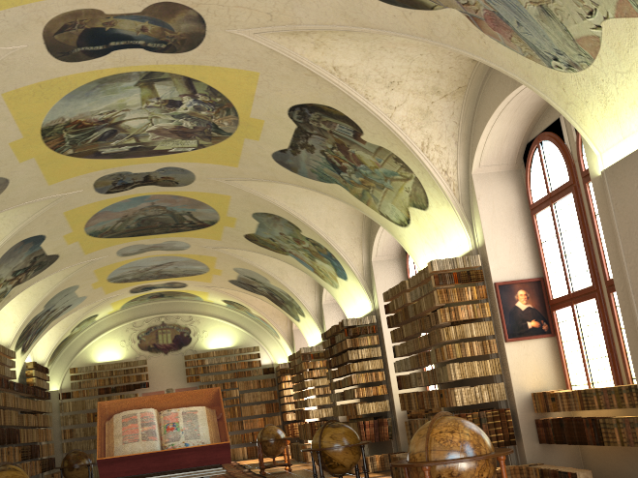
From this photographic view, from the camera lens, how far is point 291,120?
16.0 meters

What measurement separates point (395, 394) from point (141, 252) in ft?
34.7

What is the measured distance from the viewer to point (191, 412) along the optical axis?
27.7 feet

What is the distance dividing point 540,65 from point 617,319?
409 cm

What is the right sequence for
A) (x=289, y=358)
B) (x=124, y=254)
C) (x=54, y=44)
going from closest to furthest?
1. (x=54, y=44)
2. (x=124, y=254)
3. (x=289, y=358)

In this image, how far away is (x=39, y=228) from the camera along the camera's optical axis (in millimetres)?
21199

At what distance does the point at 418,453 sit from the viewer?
29.3ft

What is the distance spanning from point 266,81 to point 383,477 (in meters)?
9.77

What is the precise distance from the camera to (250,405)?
37983mm

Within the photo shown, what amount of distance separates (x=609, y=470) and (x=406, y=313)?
4.64 m

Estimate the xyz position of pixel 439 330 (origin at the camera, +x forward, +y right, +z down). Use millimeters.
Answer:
(14676, 2004, 1534)

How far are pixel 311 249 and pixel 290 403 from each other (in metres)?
15.1

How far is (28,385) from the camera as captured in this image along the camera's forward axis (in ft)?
104

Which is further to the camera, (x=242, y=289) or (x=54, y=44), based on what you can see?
(x=242, y=289)

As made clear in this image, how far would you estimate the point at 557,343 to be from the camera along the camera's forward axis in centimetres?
1462

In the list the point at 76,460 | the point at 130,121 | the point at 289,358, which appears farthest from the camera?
the point at 289,358

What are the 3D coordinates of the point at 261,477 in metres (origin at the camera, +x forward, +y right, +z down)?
(24.14, -1.61, 6.67)

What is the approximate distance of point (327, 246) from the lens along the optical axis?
22.7 metres

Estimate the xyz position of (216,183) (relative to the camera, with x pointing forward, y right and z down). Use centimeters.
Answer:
(2077, -250, -136)

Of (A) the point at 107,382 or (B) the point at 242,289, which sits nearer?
(B) the point at 242,289

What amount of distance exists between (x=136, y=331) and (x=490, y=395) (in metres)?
26.9

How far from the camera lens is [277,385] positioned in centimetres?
3917

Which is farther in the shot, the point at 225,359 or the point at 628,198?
the point at 225,359
